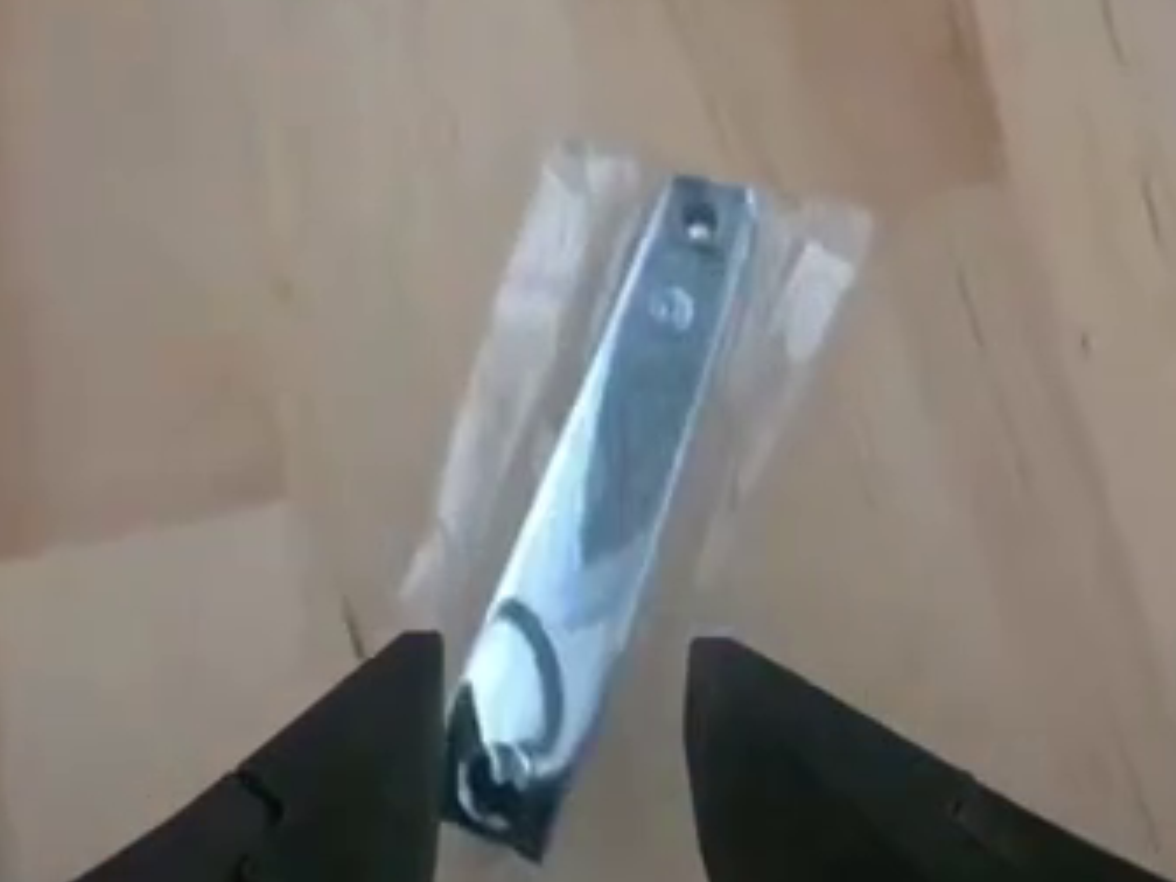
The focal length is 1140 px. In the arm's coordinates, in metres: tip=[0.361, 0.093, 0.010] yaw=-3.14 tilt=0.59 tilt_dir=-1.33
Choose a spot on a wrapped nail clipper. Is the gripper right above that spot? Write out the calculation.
Wrapped nail clipper: at (600, 467)
Where the gripper would land: (592, 679)
Offset right in the picture ≈ 0.001 m
Offset up in the picture ≈ 0.023 m
Picture right, in the arm's axes = (cos(yaw), sin(yaw)) = (cos(-3.14), sin(-3.14)) = (-1.000, -0.002)
Picture up, in the arm's axes = (-sin(yaw), cos(yaw)) = (0.002, -1.000)
Move = offset right × picture right + offset up × picture up = 0.001 × (-1.000, -0.002) + 0.023 × (0.002, -1.000) = (-0.001, -0.023) m
New position = tip + move = (0.361, 0.093) + (-0.001, -0.023) = (0.360, 0.070) m
Distance to move = √((-0.001)² + (-0.023)²) = 0.023 m
Lined up (within 0.02 m)? 0.023 ≥ 0.02, so no
